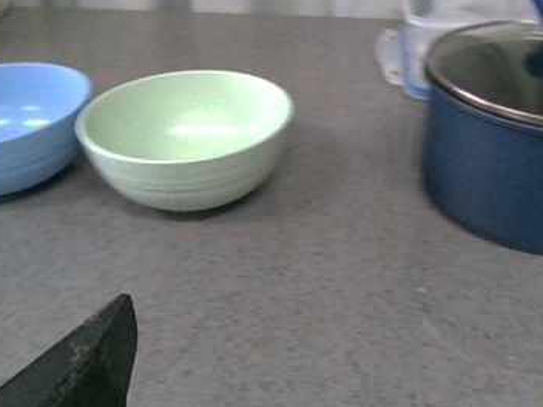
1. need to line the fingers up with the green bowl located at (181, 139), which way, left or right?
Left.
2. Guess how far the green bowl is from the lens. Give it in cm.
Roughly 45.3 cm.
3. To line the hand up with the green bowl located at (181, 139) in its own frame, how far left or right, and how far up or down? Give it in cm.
11.5 cm left, 13.5 cm down.
